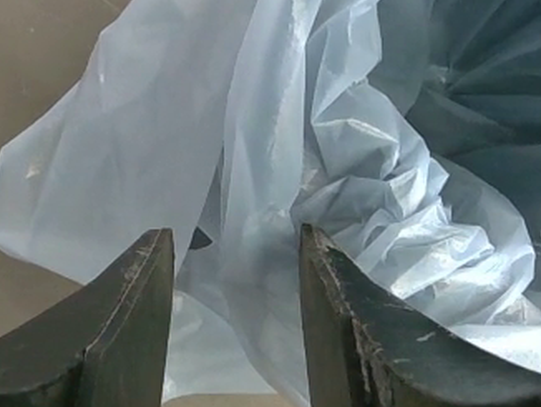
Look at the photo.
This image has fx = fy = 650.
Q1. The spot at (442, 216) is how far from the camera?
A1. 14.4 centimetres.

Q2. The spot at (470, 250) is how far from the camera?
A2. 14.0 centimetres.

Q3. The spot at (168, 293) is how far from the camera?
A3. 13.4 centimetres.

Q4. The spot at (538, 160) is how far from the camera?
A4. 23.7 centimetres.

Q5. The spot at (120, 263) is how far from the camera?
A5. 11.9 centimetres.

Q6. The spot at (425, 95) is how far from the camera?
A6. 26.3 centimetres.

